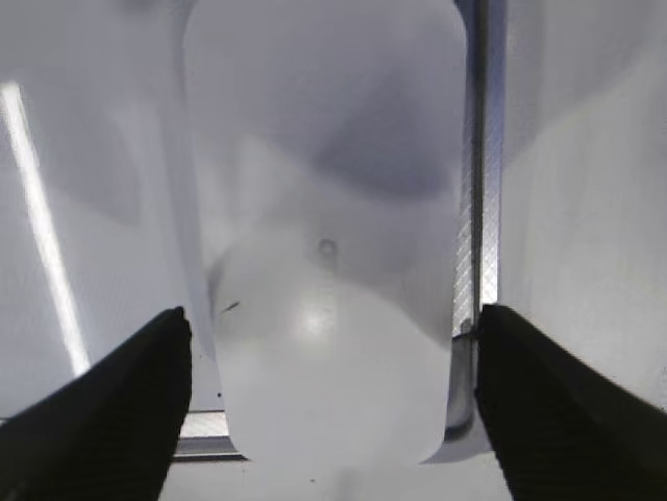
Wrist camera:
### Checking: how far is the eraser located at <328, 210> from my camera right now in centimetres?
about 12.2cm

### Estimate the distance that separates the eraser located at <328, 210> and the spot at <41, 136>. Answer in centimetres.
about 10.0cm

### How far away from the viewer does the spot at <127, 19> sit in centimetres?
about 14.6cm

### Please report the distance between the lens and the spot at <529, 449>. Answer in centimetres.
about 8.9cm

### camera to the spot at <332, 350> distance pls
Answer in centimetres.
about 13.5cm

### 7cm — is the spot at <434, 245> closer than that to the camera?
no

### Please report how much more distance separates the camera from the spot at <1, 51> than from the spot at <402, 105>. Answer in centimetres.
about 3.6cm

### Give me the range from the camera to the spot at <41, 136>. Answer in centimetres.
about 15.9cm

